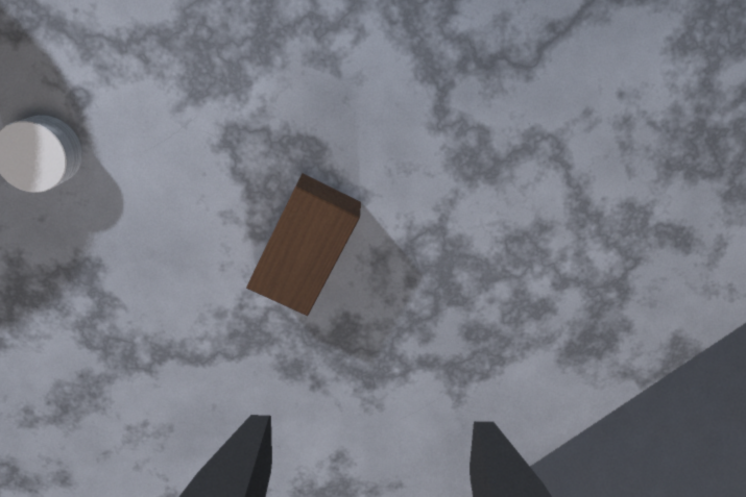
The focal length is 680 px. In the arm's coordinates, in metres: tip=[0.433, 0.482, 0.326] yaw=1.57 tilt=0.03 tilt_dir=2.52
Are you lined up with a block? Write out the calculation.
Block: at (305, 245)
Spot straight below the gripper: (373, 159)
Offset right in the image ≈ -0.034 m
Offset up in the image ≈ -0.039 m
Image right, in the arm's axes = (cos(yaw), sin(yaw)) = (cos(1.57), sin(1.57)) = (0.001, 1.000)
Image up, in the arm's axes = (-sin(yaw), cos(yaw)) = (-1.000, 0.001)
Move = offset right × image right + offset up × image up = -0.034 × (0.001, 1.000) + (-0.039) × (-1.000, 0.001) = (0.039, -0.034) m
New position = tip + move = (0.433, 0.482) + (0.039, -0.034) = (0.472, 0.448) m
Length of the move = √(0.039² + (-0.034)²) = 0.052 m
Lined up (within 0.02 m)? 0.052 ≥ 0.02, so no
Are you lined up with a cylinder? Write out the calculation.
Cylinder: at (37, 153)
Spot straight below the gripper: (373, 159)
Offset right in the image ≈ -0.170 m
Offset up in the image ≈ 0.001 m
Image right, in the arm's axes = (cos(yaw), sin(yaw)) = (cos(1.57), sin(1.57)) = (0.001, 1.000)
Image up, in the arm's axes = (-sin(yaw), cos(yaw)) = (-1.000, 0.001)
Move = offset right × image right + offset up × image up = -0.170 × (0.001, 1.000) + 0.001 × (-1.000, 0.001) = (-0.001, -0.170) m
New position = tip + move = (0.433, 0.482) + (-0.001, -0.170) = (0.432, 0.312) m
Length of the move = √((-0.001)² + (-0.170)²) = 0.170 m
Lined up (within 0.02 m)? 0.170 ≥ 0.02, so no
